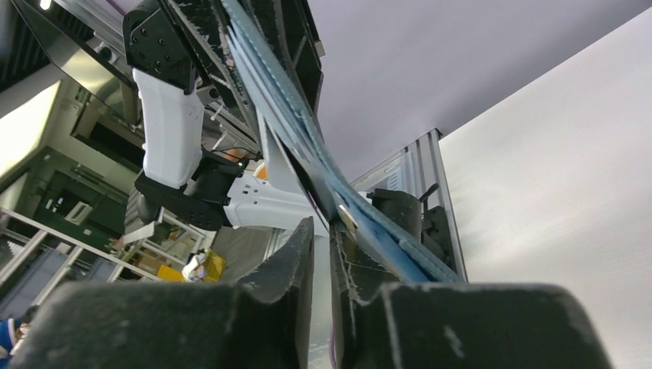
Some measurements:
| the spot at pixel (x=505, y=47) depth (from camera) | 0.56 meters |
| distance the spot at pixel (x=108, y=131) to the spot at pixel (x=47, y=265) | 2.45 meters |
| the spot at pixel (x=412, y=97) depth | 0.65 meters |
